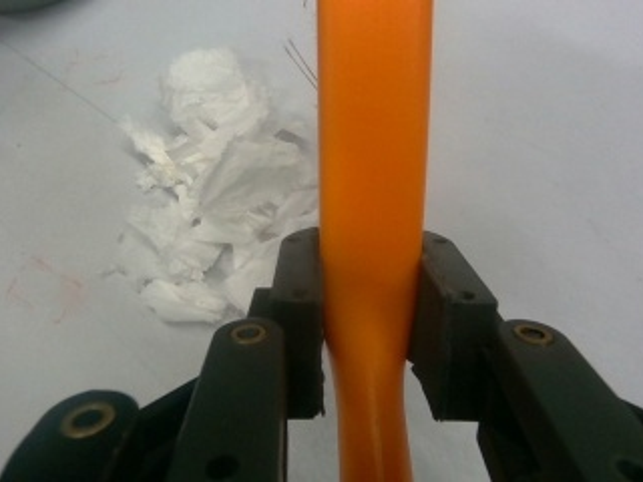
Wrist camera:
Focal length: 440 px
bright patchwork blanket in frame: No
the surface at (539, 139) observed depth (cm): 21.3
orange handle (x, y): (376, 151)
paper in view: Yes
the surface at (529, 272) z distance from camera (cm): 19.4
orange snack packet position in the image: Orange snack packet not visible
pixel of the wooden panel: Wooden panel not found
